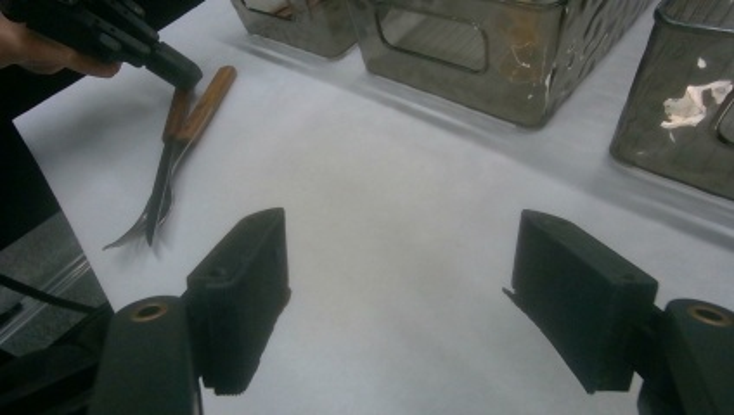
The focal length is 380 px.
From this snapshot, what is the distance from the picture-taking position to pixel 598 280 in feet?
0.229

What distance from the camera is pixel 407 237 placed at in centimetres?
20.5

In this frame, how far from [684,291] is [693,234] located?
0.030 m

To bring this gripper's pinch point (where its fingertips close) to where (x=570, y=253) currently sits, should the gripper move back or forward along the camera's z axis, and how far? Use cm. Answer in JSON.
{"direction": "back", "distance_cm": 3.5}

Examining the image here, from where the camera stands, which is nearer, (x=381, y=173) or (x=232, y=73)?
(x=381, y=173)

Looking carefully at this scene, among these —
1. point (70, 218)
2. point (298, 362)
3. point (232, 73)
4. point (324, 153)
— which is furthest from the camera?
point (232, 73)

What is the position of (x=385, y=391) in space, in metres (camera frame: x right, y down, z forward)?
(0.008, 0.080, 0.162)

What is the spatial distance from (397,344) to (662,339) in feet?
0.403

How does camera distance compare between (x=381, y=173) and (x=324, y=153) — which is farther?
(x=324, y=153)

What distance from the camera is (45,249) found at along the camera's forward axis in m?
1.280

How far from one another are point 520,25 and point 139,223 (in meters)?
0.267

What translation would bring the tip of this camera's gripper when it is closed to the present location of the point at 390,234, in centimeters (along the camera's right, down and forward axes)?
(0.4, 0.8, 9.6)

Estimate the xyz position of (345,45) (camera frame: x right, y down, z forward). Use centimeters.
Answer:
(-1.8, -13.9, 32.2)

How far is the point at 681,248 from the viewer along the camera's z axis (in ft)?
0.544

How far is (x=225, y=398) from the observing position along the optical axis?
0.178 metres

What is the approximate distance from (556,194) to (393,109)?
12.5 cm

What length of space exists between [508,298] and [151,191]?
10.30 inches

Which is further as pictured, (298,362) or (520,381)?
(298,362)

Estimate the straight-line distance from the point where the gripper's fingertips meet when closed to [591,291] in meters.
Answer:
0.054

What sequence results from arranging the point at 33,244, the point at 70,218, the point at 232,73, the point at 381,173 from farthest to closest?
the point at 33,244 → the point at 232,73 → the point at 70,218 → the point at 381,173

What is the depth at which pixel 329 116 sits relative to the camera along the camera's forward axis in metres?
0.283

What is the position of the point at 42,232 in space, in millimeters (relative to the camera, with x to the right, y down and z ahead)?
(-1158, 89, 1334)

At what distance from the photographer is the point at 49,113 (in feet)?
1.343

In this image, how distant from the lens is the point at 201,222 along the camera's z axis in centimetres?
25.2

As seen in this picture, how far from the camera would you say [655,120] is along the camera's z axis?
165 mm

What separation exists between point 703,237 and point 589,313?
0.464 feet

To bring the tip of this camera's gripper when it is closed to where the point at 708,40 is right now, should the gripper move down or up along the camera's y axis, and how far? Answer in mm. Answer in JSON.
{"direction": "up", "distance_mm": 66}
